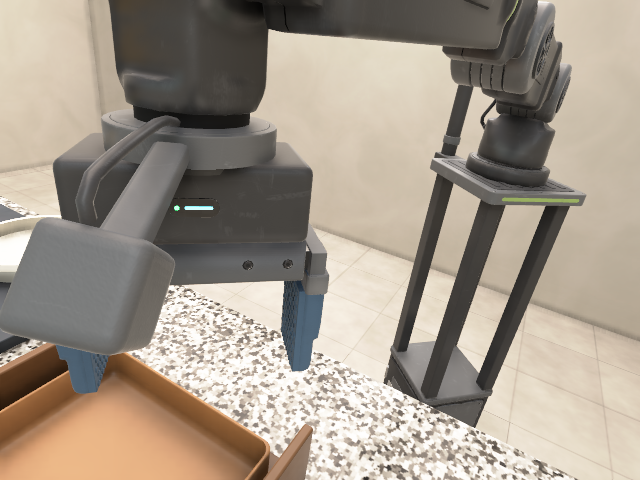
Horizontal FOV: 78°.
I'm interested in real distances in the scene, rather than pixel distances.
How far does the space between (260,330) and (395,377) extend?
1.857 ft

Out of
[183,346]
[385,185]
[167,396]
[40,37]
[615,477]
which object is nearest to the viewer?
[167,396]

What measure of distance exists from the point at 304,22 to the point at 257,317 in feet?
5.40

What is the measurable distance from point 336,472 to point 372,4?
319mm

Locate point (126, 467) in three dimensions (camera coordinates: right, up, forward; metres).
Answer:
(-0.140, -0.165, 0.289)

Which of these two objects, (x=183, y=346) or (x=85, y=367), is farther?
(x=183, y=346)

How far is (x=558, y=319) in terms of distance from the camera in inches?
77.85

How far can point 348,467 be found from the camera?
12.57 inches

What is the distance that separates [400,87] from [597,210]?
3.579 feet

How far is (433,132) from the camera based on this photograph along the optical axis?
2038mm

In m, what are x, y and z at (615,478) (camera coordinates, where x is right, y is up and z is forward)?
(0.904, -0.730, 1.218)

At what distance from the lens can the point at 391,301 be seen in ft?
6.37

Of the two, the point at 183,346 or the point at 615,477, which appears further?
the point at 615,477

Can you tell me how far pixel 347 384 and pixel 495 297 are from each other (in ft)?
6.31

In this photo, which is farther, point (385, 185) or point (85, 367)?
point (385, 185)

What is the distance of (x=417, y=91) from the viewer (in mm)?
2011

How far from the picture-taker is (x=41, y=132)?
2935mm

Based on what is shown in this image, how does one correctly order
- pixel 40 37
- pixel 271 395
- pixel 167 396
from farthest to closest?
pixel 40 37 > pixel 271 395 > pixel 167 396

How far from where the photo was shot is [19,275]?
0.250ft

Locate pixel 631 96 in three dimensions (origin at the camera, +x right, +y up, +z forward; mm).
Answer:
(1262, 581, 1613)

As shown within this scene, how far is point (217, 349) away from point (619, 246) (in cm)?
201.9

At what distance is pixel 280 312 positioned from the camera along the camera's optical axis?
1756 mm

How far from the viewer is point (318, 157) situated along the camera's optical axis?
7.929 ft
